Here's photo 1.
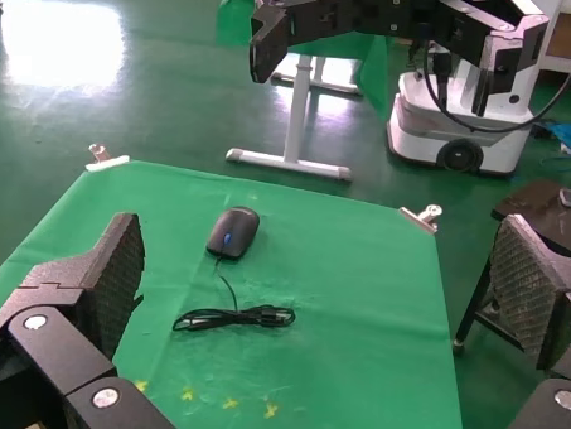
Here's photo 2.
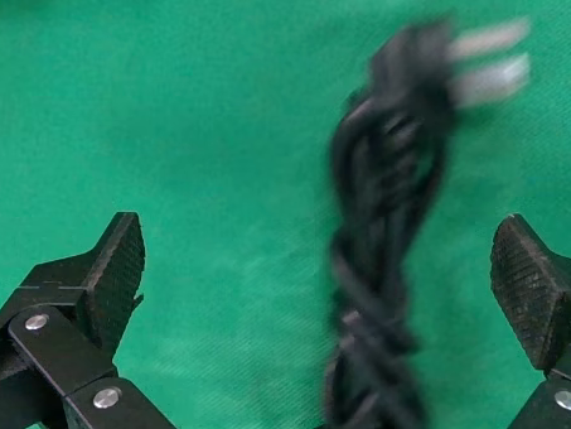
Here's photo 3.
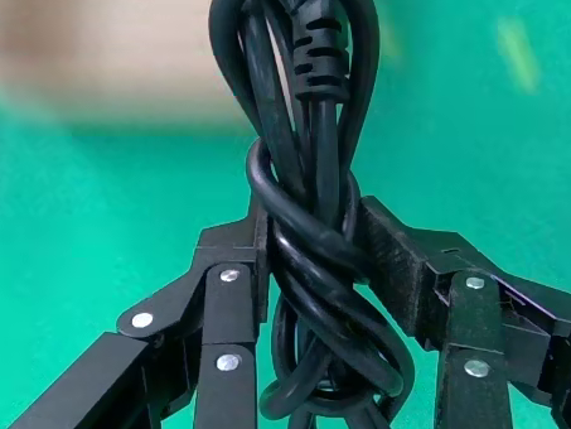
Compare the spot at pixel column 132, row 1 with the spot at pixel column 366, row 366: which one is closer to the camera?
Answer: the spot at pixel column 366, row 366
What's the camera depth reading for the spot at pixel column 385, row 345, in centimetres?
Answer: about 14.3 cm
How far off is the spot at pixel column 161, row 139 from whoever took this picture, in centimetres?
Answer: about 31.1 cm
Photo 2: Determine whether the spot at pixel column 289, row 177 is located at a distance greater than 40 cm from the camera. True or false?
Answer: false
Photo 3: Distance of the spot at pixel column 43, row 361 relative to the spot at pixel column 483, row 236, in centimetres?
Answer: about 26.2 cm
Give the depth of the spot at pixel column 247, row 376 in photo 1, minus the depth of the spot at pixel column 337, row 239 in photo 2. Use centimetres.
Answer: 41.8 cm
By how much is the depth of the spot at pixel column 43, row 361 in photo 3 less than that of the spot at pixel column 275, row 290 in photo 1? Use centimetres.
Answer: 39.7 cm
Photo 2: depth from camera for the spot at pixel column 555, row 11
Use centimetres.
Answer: about 18.2 cm
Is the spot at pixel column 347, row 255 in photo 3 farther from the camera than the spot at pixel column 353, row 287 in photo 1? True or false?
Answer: false
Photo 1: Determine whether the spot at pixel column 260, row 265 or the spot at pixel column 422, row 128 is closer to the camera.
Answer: the spot at pixel column 260, row 265
